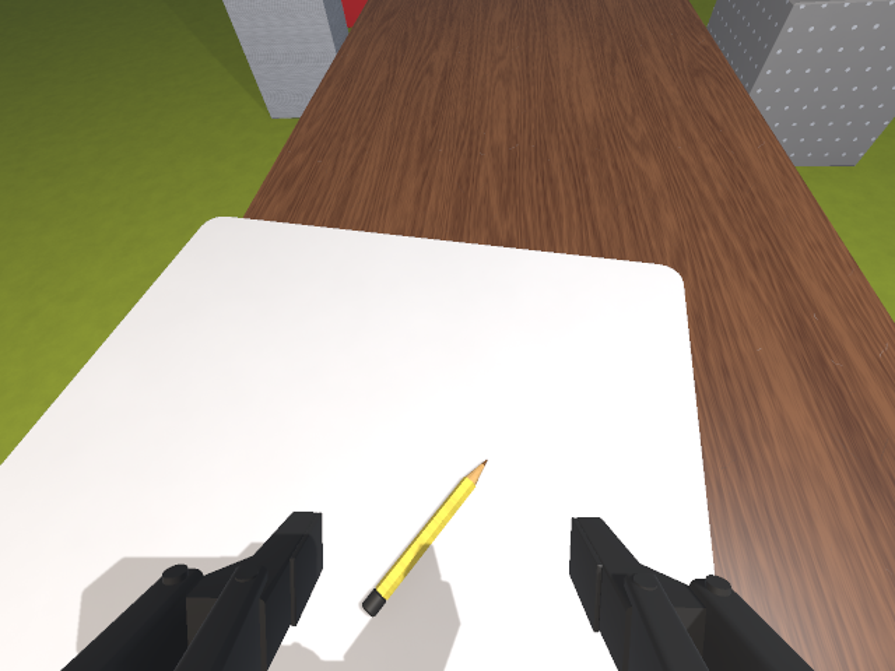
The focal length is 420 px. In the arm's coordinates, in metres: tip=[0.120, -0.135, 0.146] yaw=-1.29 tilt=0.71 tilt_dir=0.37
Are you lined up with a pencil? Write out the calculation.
Pencil: pixel (421, 543)
Where the gripper would land if it went straight down: (463, 582)
Offset right in the picture: about -0.022 m
Offset up in the picture: about 0.018 m
Picture right, in the arm's axes = (cos(yaw), sin(yaw)) = (cos(-1.29), sin(-1.29)) = (0.277, -0.961)
Picture up, in the arm's axes = (-sin(yaw), cos(yaw)) = (0.961, 0.277)
Move = offset right * picture right + offset up * picture up = -0.022 * (0.277, -0.961) + 0.018 * (0.961, 0.277) = (0.011, 0.026) m
Goal = tip + move = (0.120, -0.135) + (0.011, 0.026) = (0.131, -0.109) m
Distance to move = sqrt(0.011^2 + 0.026^2) = 0.028 m
Lined up (within 0.02 m)? 0.028 >= 0.02, so no
